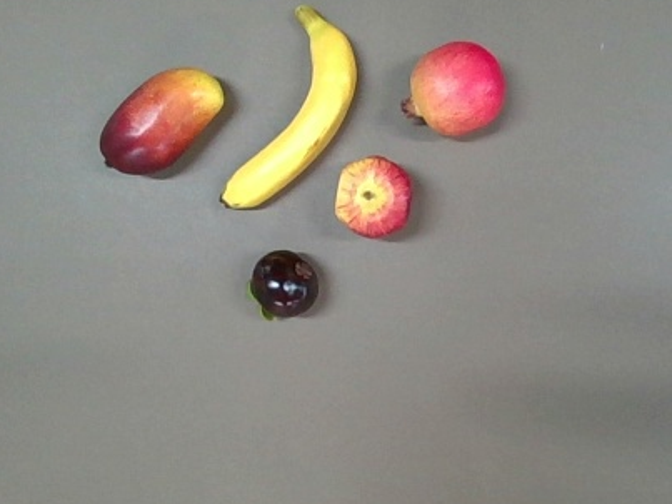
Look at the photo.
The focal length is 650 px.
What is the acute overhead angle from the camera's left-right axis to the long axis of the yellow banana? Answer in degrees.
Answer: 68
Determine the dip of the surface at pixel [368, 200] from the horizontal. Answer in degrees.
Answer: 3
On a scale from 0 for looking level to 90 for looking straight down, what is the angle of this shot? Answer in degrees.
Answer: 81
